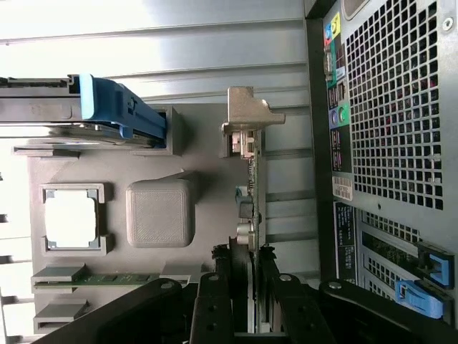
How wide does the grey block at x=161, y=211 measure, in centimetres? around 2.9 cm
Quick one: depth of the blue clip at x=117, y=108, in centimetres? around 11.3 cm
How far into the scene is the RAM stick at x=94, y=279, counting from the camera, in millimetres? around 250 mm
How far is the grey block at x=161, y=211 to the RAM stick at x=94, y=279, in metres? around 0.177 m
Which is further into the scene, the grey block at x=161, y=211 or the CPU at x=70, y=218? the CPU
